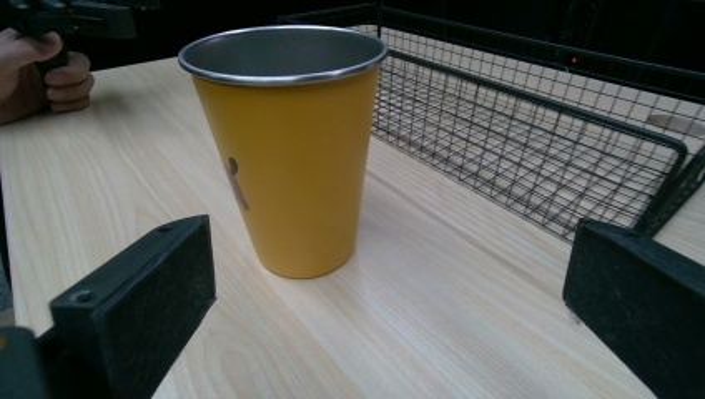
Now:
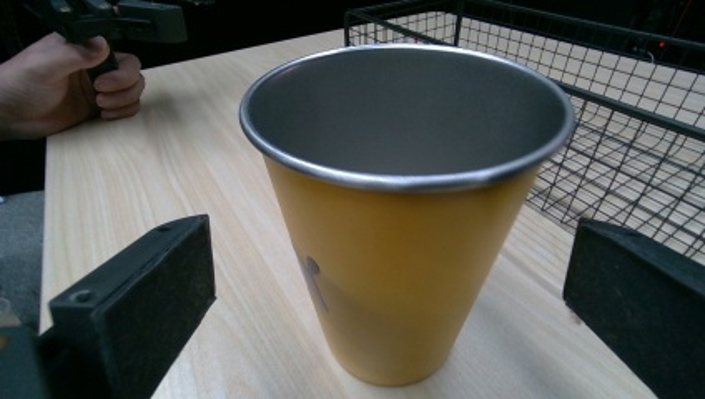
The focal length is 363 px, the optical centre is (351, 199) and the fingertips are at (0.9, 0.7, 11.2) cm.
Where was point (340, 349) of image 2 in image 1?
[267, 251]
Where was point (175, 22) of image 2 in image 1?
[125, 20]
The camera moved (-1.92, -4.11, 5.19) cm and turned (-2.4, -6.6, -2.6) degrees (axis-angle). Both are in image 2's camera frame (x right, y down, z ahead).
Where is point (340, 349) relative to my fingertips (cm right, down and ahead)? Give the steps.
Same point in image 1: (267, 251)
Lens distortion: small
Corrected for the turn = (267, 251) rotated by (2.4, 6.6, 2.6) degrees = (309, 232)
Shift in y = 232 − 349 = -117 px
Pixels from centre = 232 − 199 = 33 px
Depth = (focal length × move down − pixels from centre × move ahead) / shift = (363 × (-4.11) − 33 × 5.19) / (-117) = (-1491.93 − 171.27) / (-117) = -1663.2 / (-117) = 14.2 cm
Right of the camera = (x − centre x) × depth / focal length = (340 − 351) × 14.2 / 363 = -0.4 cm
Down from the camera = (y − centre y) × depth / focal length = (349 − 199) × 14.2 / 363 = 5.9 cm
From the fingertips = (right, down, depth) − fingertips = (-0.4, 5.9, 14.2) − (0.9, 0.7, 11.2) = (-1.3, 5.2, 3.0) cm
Would the fingertips close on that exact spot? no
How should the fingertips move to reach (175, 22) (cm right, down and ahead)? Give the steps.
Same point in image 1: (125, 20)
Lens distortion: small
Corrected for the turn = (125, 20) rotated by (2.4, 6.6, 2.6) degrees = (183, 3)
Shift in y = 3 − 22 = -19 px
Pixels from centre = 3 − 199 = -196 px
Depth = (focal length × move down − pixels from centre × move ahead) / shift = (363 × (-4.11) − (-196) × 5.19) / (-19) = (-1491.93 − (-1017.24)) / (-19) = -474.69 / (-19) = 25.0 cm
Right of the camera ≈ -12.2 cm
Down from the camera ≈ -12.3 cm
From the fingertips = (right, down, depth) − fingertips = (-12.2, -12.3, 25.0) − (0.9, 0.7, 11.2) = (-13.1, -13.0, 13.8) cm
Would the fingertips close on that exact spot? no
